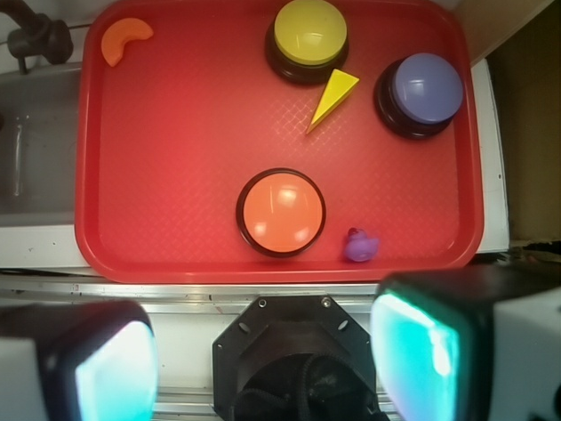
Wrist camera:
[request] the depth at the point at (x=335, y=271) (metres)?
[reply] 0.282 m.
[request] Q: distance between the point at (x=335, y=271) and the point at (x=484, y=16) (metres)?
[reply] 0.294 m.
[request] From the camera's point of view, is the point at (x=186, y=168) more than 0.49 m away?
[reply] No.
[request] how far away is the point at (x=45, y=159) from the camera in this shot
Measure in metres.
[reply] 0.287 m.
